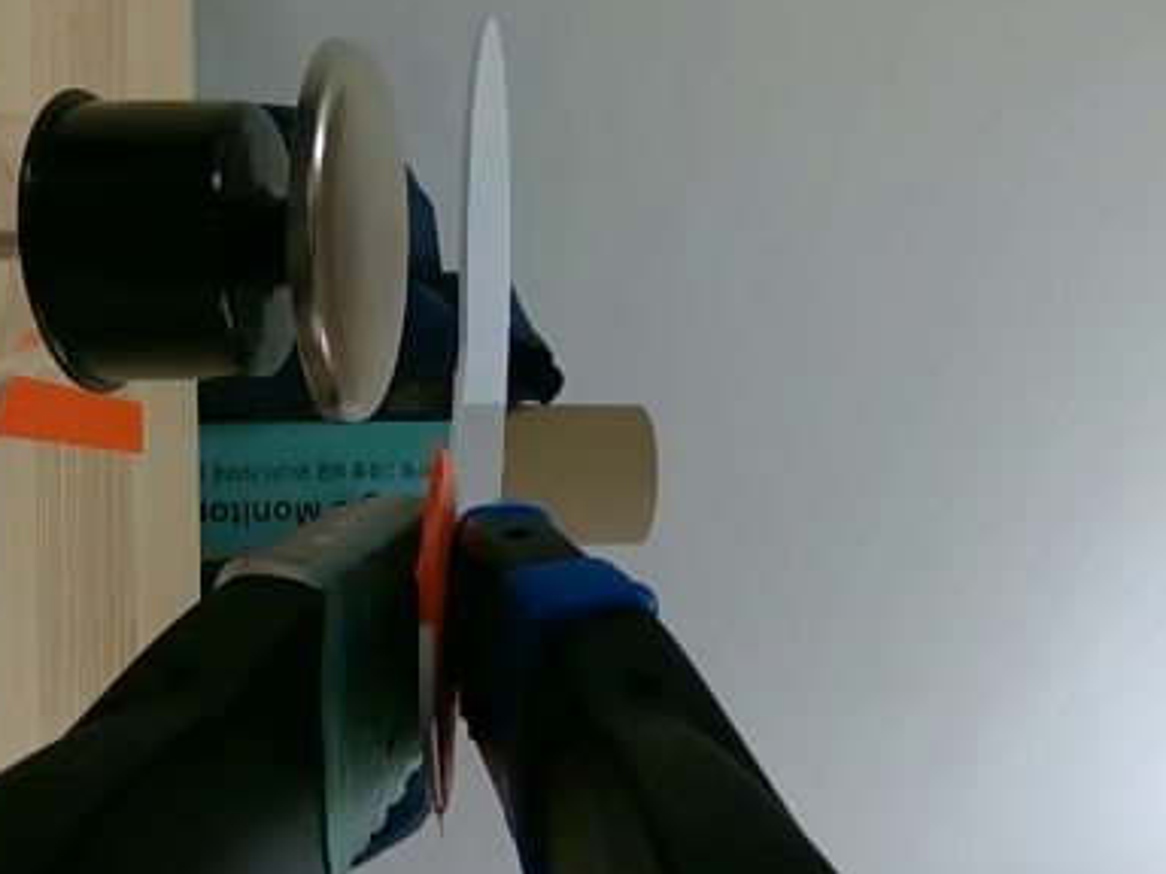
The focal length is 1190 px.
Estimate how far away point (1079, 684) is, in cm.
147.6
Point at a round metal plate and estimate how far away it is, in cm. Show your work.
Position in the image: (347, 159)
Endpoints: (339, 417), (356, 47)
Size in the image = sqrt((356 - 339)**2 + (417 - 47)**2) = 370 px
True size ~ 4.7 cm
Depth = focal length * true size / size in the image = 1190 * 4.7 / 370 = 15.1 cm
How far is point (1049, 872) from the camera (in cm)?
178.5
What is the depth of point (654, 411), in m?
1.218
